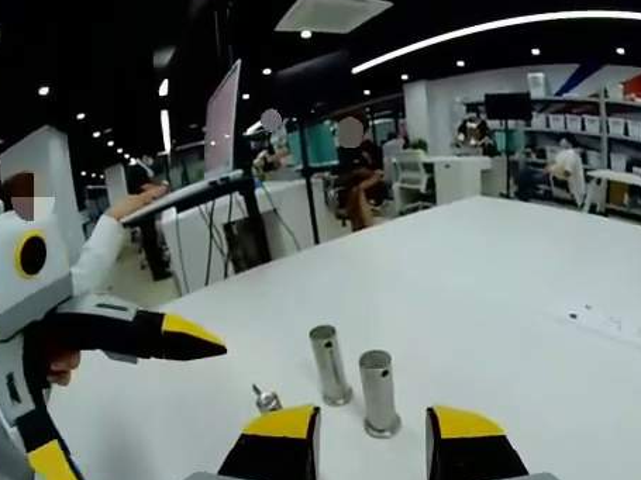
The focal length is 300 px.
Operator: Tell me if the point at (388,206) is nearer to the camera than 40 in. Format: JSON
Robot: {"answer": false}
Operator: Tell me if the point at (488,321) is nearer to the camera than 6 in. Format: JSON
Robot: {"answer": false}
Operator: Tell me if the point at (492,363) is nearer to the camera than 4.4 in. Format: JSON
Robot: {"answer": false}
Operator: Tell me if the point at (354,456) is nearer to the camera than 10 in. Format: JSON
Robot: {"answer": true}
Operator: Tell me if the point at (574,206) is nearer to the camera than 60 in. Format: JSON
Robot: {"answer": false}
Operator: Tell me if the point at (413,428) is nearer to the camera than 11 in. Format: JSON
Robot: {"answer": true}
